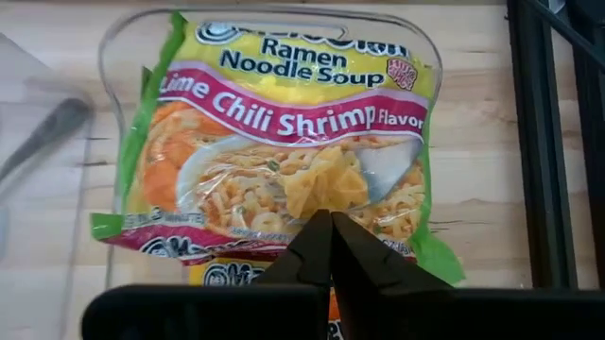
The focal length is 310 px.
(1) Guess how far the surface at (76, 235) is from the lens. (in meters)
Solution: 0.242 meters
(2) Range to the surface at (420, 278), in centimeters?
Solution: 6.0 centimeters
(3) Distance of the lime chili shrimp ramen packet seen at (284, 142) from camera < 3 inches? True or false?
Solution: false
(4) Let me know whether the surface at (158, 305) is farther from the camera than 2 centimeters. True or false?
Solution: true
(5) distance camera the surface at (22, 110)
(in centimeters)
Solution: 25.1 centimeters
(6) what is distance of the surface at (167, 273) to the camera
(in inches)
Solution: 9.5 inches
